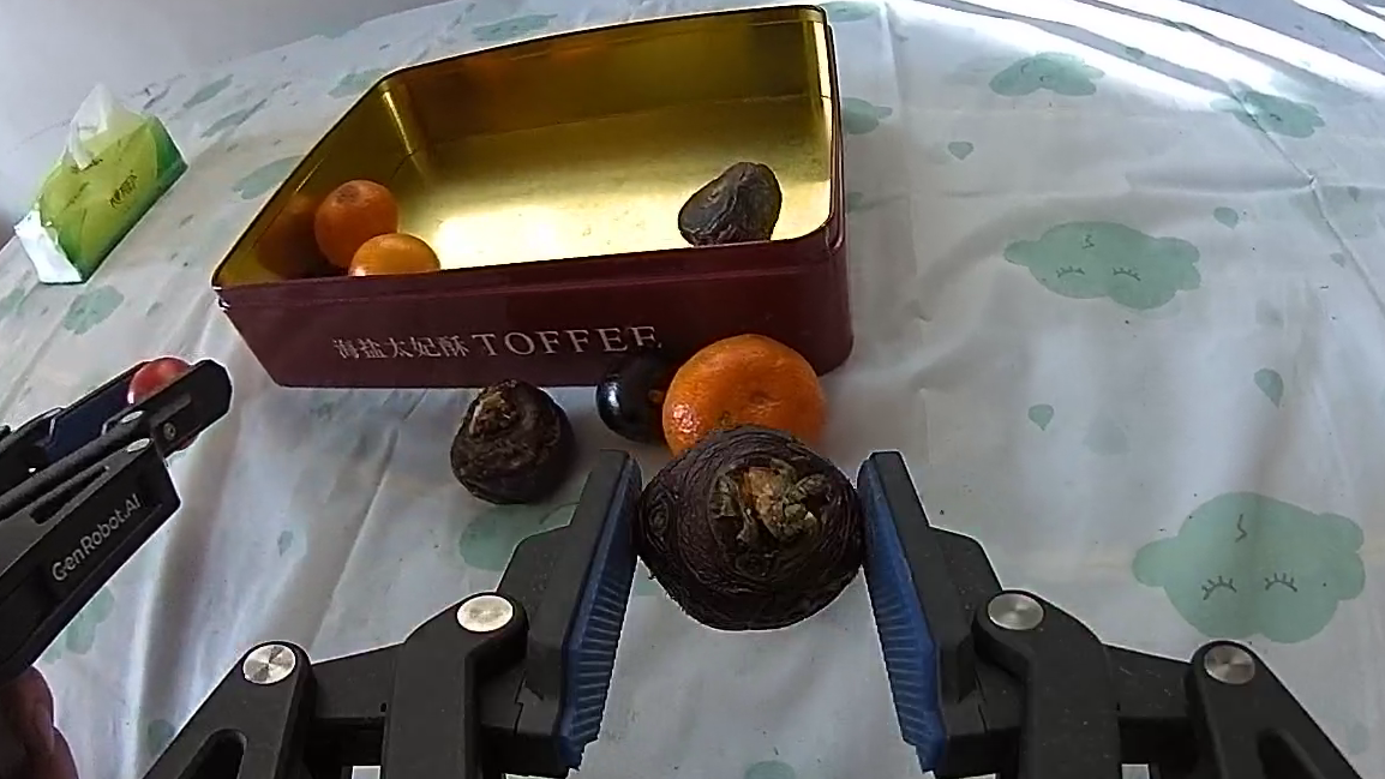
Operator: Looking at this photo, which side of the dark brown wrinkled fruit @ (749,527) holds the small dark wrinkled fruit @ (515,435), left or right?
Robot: left
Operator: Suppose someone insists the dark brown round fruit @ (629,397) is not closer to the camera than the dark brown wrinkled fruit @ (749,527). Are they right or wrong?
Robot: right
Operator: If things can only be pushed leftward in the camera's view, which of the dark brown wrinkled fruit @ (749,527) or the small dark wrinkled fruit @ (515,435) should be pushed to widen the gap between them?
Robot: the small dark wrinkled fruit
